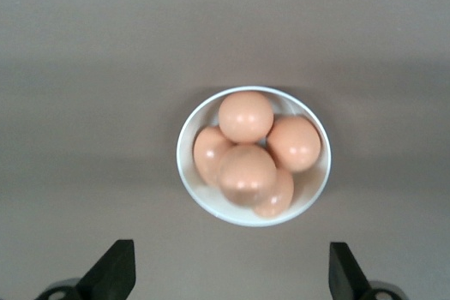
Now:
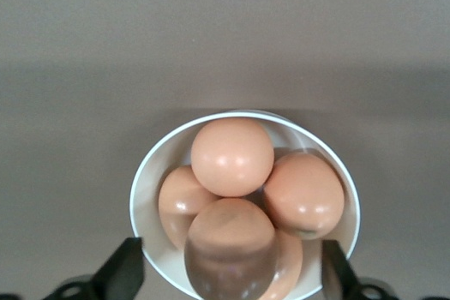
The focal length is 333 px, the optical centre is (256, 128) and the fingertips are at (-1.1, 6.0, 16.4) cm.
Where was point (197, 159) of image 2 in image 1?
[222, 118]
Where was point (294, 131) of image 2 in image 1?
[287, 100]
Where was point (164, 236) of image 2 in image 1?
[197, 175]
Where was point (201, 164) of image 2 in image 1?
[224, 121]
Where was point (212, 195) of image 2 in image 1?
[232, 143]
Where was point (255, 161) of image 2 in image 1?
[261, 118]
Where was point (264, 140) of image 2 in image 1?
[267, 105]
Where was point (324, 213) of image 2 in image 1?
[307, 154]
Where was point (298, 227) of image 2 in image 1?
[290, 163]
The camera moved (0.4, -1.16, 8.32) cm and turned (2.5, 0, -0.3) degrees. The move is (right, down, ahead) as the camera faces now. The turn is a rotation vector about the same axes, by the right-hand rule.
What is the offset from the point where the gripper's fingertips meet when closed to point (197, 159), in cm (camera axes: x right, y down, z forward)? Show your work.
Same point in image 1: (222, 118)
Lens distortion: small
Without the rotation = (222, 118) rotated by (-2.5, 0, 0.3) degrees = (222, 132)
Disparity in y = 132 - 159 = -27 px
Pixels from centre = 132 - 128 = 4 px
Depth = (focal length * move down - pixels from centre * move ahead) / disparity = (333 * (-1.16) - 4 * 8.32) / (-27) = (-386.28 - 33.28) / (-27) = -419.56 / (-27) = 15.5 cm
Right of the camera = (x - centre x) * depth / focal length = (197 - 256) * 15.5 / 333 = -2.7 cm
Down from the camera = (y - centre y) * depth / focal length = (159 - 128) * 15.5 / 333 = 1.4 cm
Offset = (right, down, depth) - fingertips = (-2.7, 1.4, 15.5) - (-1.1, 6.0, 16.4) = (-1.6, -4.6, -0.9) cm
If I closed now, would that point be between the fingertips? no
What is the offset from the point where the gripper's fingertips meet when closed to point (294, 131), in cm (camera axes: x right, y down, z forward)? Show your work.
Same point in image 1: (287, 100)
Lens distortion: small
Without the rotation = (287, 100) rotated by (-2.5, 0, 0.3) degrees = (287, 115)
Disparity in y = 115 - 131 = -16 px
Pixels from centre = 115 - 128 = -13 px
Depth = (focal length * move down - pixels from centre * move ahead) / disparity = (333 * (-1.16) - (-13) * 8.32) / (-16) = (-386.28 - (-108.16)) / (-16) = -278.12 / (-16) = 17.4 cm
Right of the camera = (x - centre x) * depth / focal length = (294 - 256) * 17.4 / 333 = 2.0 cm
Down from the camera = (y - centre y) * depth / focal length = (131 - 128) * 17.4 / 333 = 0.2 cm
Offset = (right, down, depth) - fingertips = (2.0, 0.2, 17.4) - (-1.1, 6.0, 16.4) = (3.1, -5.8, 1.0) cm
If I closed now, would that point be between the fingertips? no
